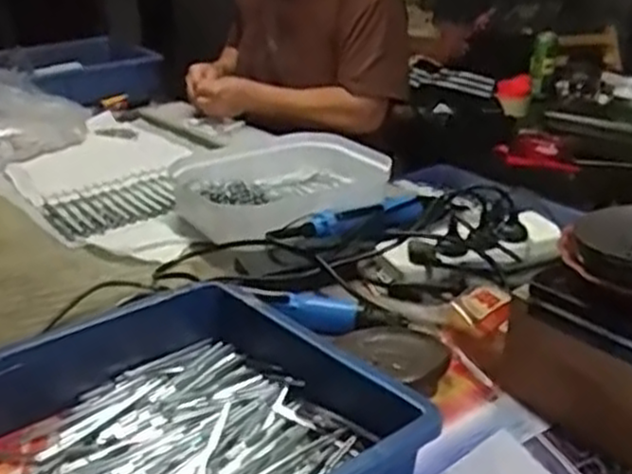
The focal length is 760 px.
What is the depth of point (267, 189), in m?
0.98
